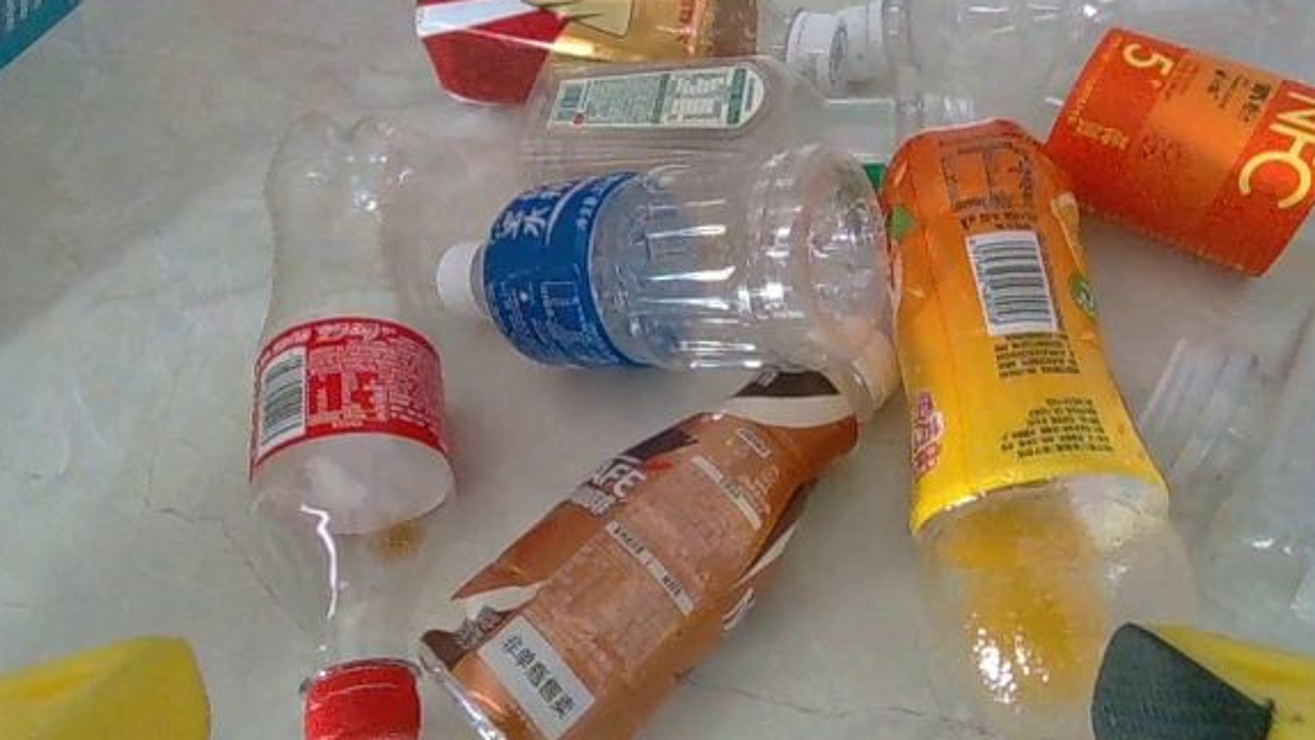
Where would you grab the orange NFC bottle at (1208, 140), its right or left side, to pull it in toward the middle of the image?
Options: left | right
left
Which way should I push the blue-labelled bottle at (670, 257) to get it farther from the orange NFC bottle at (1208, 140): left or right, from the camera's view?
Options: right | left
left
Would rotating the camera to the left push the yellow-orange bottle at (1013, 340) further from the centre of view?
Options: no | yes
yes
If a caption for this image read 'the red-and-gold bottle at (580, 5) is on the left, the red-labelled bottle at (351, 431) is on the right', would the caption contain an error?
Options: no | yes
yes
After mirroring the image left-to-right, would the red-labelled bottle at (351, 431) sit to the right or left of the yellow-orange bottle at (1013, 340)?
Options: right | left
right
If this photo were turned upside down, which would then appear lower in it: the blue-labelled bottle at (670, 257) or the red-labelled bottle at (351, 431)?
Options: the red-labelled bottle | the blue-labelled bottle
the blue-labelled bottle
